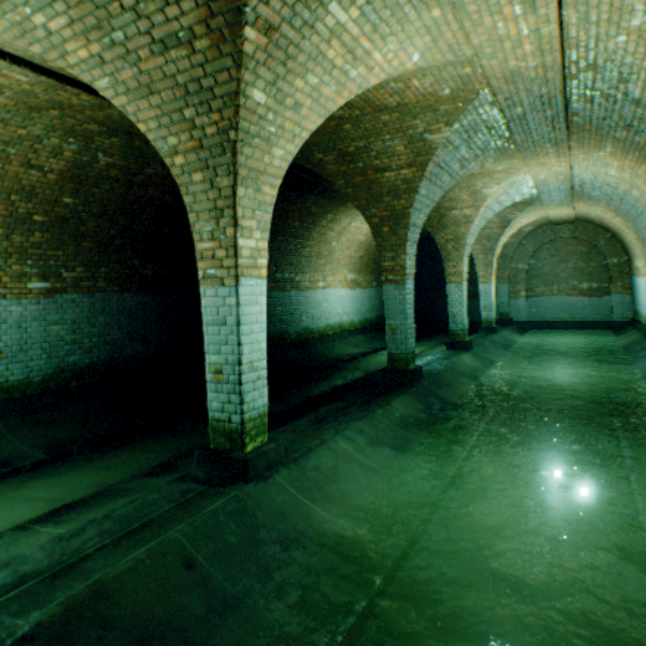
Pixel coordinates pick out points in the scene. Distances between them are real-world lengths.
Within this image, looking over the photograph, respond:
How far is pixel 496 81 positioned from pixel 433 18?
176 cm

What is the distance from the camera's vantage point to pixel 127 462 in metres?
6.40

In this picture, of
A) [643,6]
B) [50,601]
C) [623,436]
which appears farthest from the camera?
[623,436]

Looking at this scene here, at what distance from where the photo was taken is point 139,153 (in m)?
7.71

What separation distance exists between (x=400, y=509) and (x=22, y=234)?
6.88 m

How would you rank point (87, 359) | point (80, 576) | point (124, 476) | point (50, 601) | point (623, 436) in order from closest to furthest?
point (50, 601)
point (80, 576)
point (124, 476)
point (623, 436)
point (87, 359)

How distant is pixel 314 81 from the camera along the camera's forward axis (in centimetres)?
432

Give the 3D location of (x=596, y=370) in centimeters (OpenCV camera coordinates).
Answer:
(680, 111, 1227)

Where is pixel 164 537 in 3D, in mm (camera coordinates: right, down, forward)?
(-1148, 1523, 3447)

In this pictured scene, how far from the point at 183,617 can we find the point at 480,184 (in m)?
11.0

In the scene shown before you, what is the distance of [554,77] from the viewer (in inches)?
227

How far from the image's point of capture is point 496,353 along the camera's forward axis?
45.8ft

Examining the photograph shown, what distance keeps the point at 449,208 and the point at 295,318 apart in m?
5.70

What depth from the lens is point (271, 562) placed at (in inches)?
142

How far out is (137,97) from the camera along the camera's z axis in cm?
409

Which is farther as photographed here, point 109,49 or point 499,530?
point 499,530

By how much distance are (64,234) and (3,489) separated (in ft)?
13.8

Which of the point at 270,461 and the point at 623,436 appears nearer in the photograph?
the point at 270,461

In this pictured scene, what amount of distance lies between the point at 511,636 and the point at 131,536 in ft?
8.56

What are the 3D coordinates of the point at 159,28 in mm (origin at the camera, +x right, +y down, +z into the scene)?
(-1307, -2359, 3527)

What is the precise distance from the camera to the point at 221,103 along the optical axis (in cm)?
384

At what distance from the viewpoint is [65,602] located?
2.74 m

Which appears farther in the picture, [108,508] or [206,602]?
[108,508]
